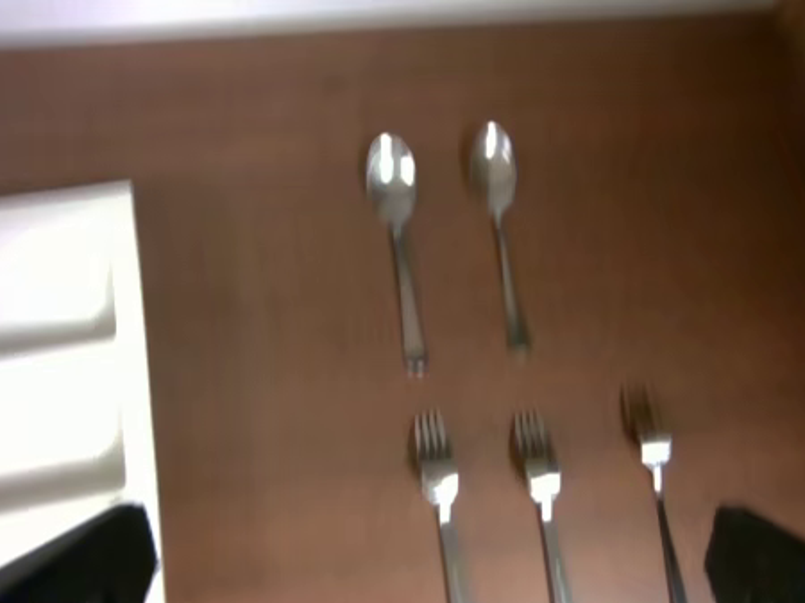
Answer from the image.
With a forward move of 20 centimeters, do the fingertips end up beyond where they'd be level with the fork at (530, 437)?
Answer:
no
Please say which way the fork at (530, 437) must be moved horizontally for it to be centred in this photo.
Answer:
left
What horizontal direction, left or right, takes the fork at (530, 437) to the metal spoon at (390, 186) in this picture?
Answer:
left
I need the image direction: is the fork at (530, 437) up or down from the metal spoon at (390, 186) in this shot?
Answer:
down
